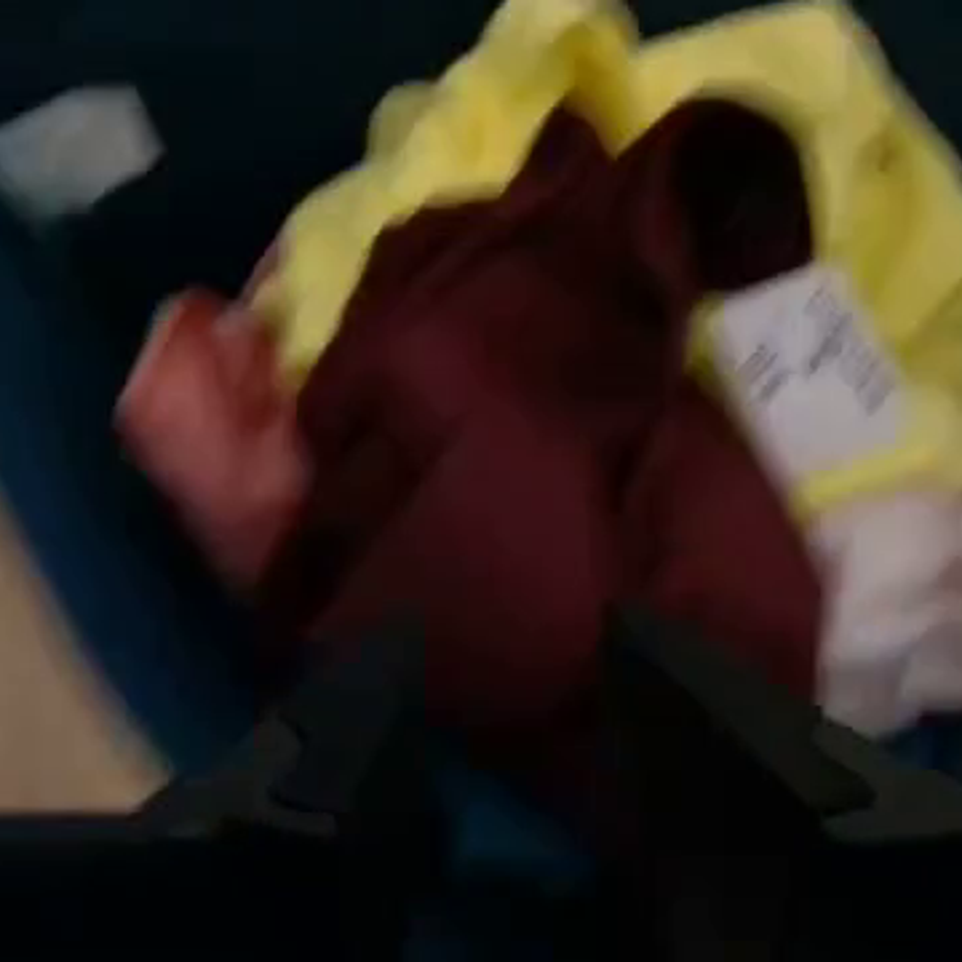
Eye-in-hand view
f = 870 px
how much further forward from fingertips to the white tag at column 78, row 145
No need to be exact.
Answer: 21 centimeters
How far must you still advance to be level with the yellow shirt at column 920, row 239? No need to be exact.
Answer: 19 centimeters
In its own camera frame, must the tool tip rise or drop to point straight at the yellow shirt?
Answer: up
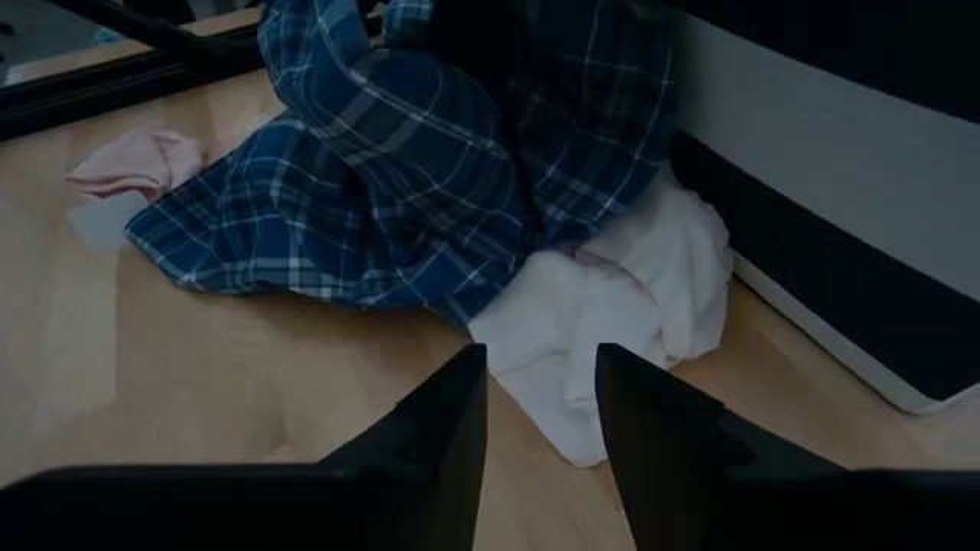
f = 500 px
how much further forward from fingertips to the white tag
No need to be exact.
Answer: 25 centimeters
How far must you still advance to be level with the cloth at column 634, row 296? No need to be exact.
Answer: 13 centimeters
